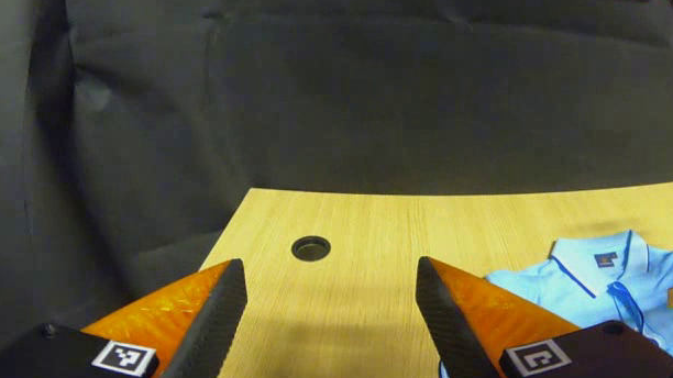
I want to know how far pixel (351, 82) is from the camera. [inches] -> 15.7
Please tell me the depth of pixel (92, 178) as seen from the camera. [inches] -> 17.7
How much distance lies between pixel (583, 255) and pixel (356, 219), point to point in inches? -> 13.0
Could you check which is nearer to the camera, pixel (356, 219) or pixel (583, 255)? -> pixel (583, 255)
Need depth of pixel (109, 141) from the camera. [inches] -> 17.4
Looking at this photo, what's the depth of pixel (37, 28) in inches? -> 12.0
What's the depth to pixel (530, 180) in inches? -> 18.7
